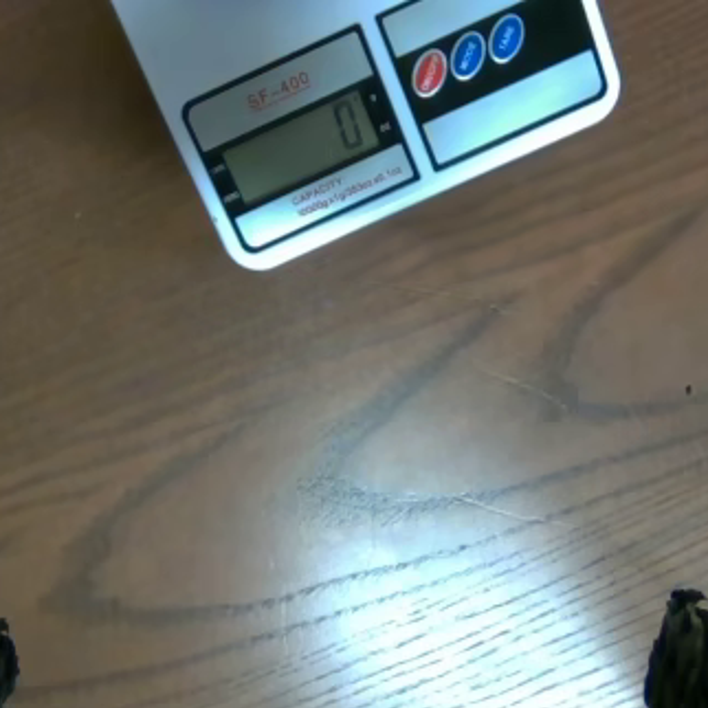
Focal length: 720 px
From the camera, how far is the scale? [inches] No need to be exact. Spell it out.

Ten inches

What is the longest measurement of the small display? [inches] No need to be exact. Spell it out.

Two inches

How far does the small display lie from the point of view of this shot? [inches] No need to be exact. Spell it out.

Ten inches

